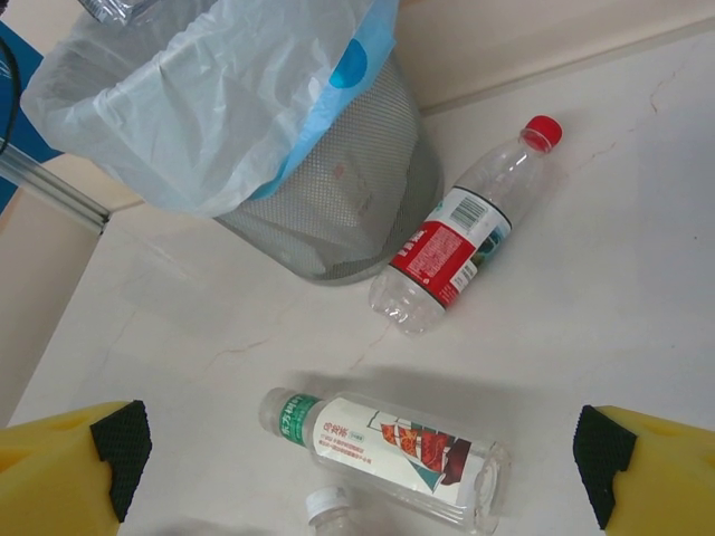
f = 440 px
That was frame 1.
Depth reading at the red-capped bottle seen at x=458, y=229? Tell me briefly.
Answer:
Maybe 358 millimeters.
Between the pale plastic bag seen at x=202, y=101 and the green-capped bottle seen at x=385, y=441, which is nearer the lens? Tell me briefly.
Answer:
Should be the pale plastic bag.
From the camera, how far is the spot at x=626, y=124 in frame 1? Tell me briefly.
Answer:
394 millimeters, roughly.
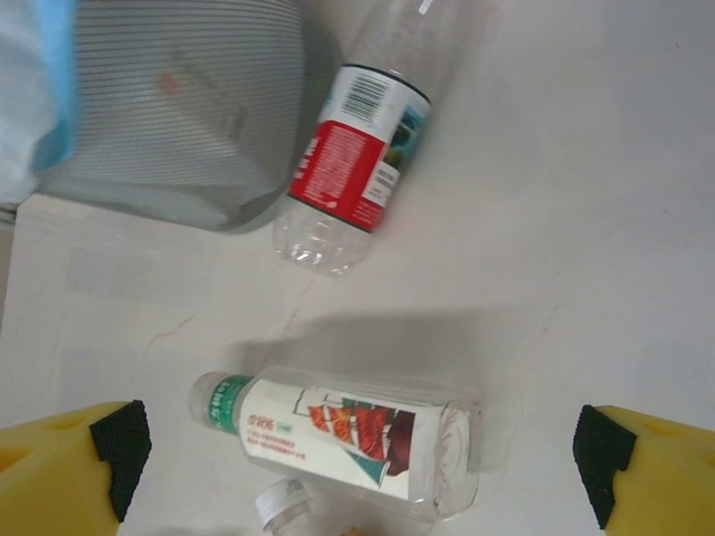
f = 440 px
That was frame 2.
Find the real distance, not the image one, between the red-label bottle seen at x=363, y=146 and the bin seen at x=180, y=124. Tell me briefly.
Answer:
Best guess: 108 millimeters.
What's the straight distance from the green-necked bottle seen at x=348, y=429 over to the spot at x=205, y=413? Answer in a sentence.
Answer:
I get 135 millimeters.
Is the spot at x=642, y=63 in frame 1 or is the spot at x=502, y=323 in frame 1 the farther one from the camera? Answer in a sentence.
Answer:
The spot at x=642, y=63 in frame 1 is farther.
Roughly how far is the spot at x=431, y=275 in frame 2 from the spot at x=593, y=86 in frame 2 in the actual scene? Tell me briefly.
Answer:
Close to 140 millimeters.
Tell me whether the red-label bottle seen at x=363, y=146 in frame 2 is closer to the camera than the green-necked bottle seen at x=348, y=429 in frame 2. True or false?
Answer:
False.
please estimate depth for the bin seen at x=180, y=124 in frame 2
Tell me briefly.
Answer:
Around 255 millimeters.
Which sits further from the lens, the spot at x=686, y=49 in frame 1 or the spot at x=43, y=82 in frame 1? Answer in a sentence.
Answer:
That would be the spot at x=686, y=49 in frame 1.
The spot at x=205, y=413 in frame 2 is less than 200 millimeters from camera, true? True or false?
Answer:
False.
